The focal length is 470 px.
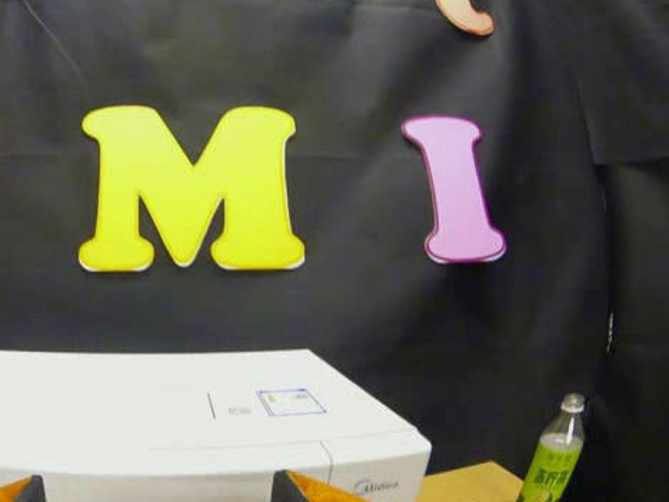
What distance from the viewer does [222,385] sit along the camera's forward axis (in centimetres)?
35.9

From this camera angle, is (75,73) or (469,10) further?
(469,10)

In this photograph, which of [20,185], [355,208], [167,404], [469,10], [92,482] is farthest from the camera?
[469,10]

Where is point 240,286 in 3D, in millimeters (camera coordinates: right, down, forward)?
(-132, 57, 634)

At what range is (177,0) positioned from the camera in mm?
660

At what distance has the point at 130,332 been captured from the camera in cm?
57.5

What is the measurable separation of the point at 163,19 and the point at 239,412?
2.308ft

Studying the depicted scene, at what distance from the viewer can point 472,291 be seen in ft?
2.52

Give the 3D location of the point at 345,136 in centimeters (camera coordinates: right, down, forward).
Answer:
(2.7, -20.5, 72.0)

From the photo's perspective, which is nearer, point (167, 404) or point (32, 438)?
point (32, 438)

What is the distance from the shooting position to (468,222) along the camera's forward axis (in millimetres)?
775

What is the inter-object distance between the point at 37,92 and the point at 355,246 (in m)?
0.56

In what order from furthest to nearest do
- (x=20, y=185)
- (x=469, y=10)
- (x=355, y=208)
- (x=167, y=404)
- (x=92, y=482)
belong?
(x=469, y=10) > (x=355, y=208) > (x=20, y=185) > (x=167, y=404) > (x=92, y=482)

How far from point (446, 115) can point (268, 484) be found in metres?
0.76

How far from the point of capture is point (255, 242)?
64.7 centimetres

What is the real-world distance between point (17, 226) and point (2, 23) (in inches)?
16.83

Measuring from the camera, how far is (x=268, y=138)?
67.3cm

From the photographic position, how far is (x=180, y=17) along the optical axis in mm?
657

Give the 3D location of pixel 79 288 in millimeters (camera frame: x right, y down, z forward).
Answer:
(-347, 56, 554)

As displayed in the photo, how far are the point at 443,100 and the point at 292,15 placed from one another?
318mm

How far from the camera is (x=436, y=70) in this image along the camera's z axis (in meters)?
0.81

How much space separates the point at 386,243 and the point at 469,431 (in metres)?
0.41

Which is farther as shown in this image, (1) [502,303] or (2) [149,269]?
(1) [502,303]
